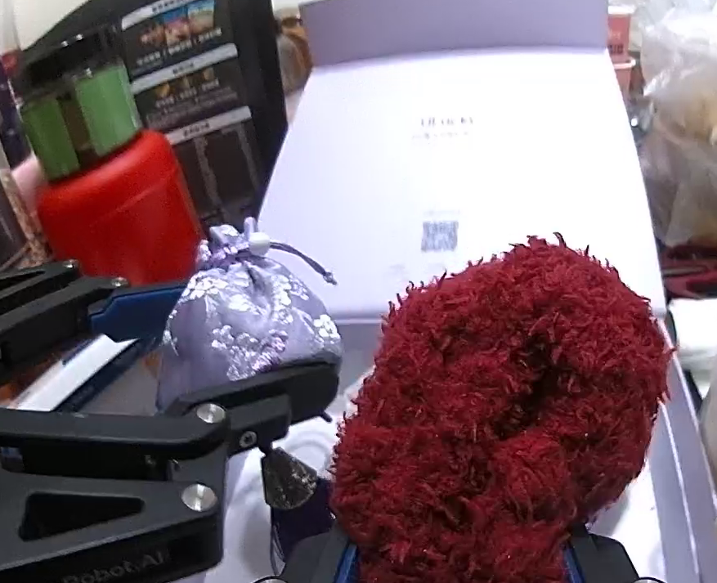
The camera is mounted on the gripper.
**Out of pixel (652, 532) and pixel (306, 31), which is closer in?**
It looks like pixel (652, 532) is nearer.

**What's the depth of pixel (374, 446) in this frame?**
Around 8.8 cm.

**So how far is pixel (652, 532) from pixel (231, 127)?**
It comes to 36.2 cm.

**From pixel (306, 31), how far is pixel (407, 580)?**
Estimated: 37.9 cm.

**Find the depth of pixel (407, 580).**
The camera is 7.6 cm from pixel (407, 580).

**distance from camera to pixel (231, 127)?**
Close to 35.2 cm.

